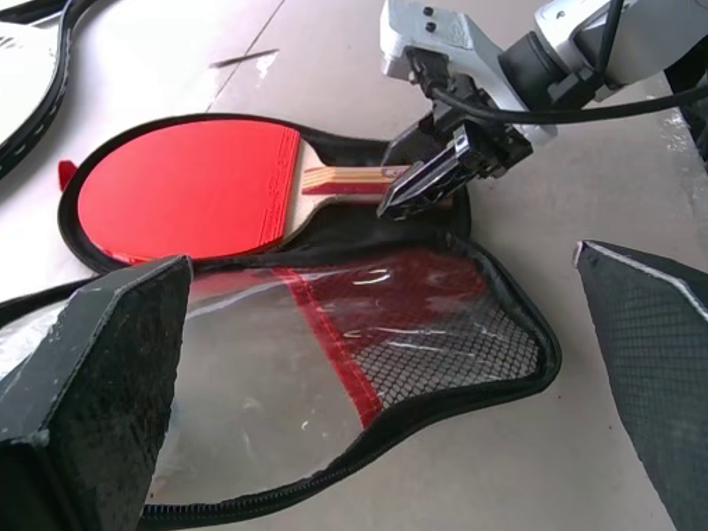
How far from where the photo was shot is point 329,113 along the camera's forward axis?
417 millimetres

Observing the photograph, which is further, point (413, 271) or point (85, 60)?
point (85, 60)

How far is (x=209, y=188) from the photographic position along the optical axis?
34.5 cm

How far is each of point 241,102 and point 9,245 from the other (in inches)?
7.83

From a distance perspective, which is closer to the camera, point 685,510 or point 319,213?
point 685,510

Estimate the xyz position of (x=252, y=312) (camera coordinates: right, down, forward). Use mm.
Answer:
(-50, 23, 271)

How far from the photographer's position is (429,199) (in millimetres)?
320

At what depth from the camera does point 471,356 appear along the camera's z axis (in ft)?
0.857

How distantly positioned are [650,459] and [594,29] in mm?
222

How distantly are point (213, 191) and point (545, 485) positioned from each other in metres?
0.244

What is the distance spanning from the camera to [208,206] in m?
0.335

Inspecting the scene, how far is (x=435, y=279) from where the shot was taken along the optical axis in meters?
0.296

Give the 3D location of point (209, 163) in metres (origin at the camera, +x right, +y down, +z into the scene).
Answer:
(-0.096, -0.068, 0.362)

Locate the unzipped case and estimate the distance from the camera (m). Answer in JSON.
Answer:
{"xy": [350, 351], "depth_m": 0.247}

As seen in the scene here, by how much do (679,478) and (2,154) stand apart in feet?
1.376

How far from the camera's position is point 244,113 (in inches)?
16.50

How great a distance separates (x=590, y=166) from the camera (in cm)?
37.9

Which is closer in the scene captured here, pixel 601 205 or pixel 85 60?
pixel 601 205
